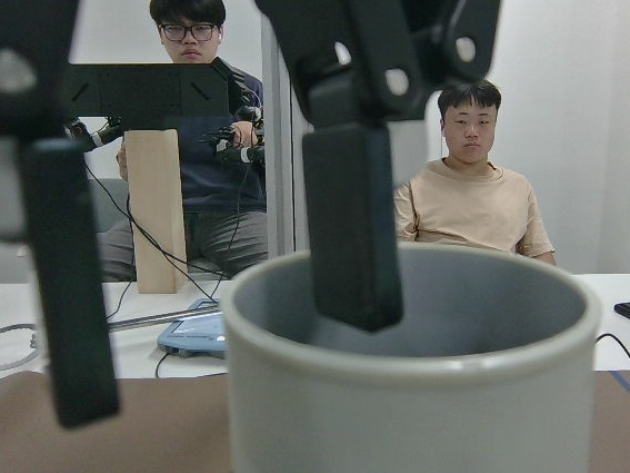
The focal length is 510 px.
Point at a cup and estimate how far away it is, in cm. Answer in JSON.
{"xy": [479, 384], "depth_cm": 8.5}
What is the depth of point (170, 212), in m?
1.234
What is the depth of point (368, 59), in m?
0.123
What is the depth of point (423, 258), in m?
0.153
